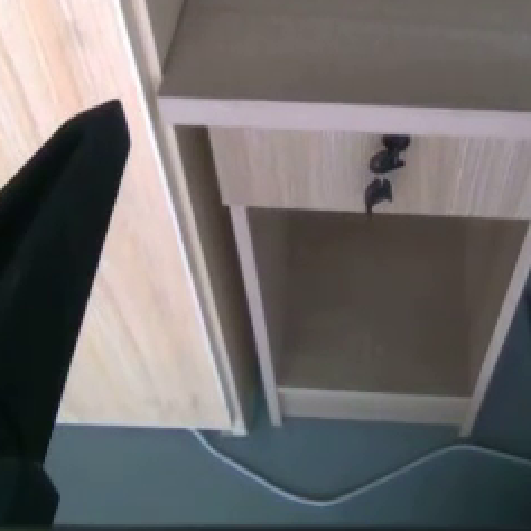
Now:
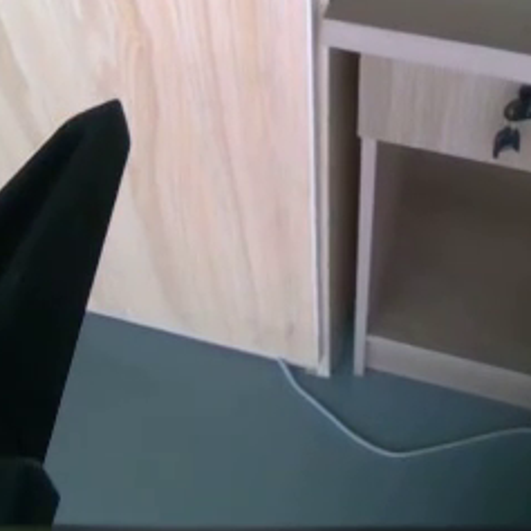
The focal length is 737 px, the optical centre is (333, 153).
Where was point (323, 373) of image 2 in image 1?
[239, 432]
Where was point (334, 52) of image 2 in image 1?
[179, 129]
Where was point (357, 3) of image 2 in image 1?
[193, 73]
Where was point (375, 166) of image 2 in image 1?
[249, 231]
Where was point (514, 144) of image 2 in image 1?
[386, 194]
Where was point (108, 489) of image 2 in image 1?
out of view
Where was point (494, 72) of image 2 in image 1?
[352, 127]
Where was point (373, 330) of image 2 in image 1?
[282, 382]
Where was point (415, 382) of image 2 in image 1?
[336, 421]
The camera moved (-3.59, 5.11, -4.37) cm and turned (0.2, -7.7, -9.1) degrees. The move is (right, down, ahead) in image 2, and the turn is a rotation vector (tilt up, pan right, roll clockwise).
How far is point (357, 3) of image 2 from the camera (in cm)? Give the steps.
In image 1: (193, 73)
Lens distortion: small
Without the rotation = (193, 73) rotated by (-0.2, 7.7, 9.1) degrees = (307, 64)
Parallax in y = 64 - 3 = 61 px
Pixels from centre = 64 - 153 = -89 px
Depth = (focal length * move down - pixels from centre * move ahead) / parallax = (737 * 5.11 - (-89) * (-4.37)) / 61 = (3766.07 - 388.93) / 61 = 3377.14 / 61 = 55.4 cm
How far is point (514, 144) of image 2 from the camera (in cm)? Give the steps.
In image 1: (386, 194)
Lens distortion: small
Without the rotation = (386, 194) rotated by (-0.2, 7.7, 9.1) degrees = (479, 213)
Parallax in y = 213 - 144 = 69 px
Pixels from centre = 213 - 153 = 60 px
Depth = (focal length * move down - pixels from centre * move ahead) / parallax = (737 * 5.11 - 60 * (-4.37)) / 69 = (3766.07 - (-262.2)) / 69 = 4028.27 / 69 = 58.4 cm
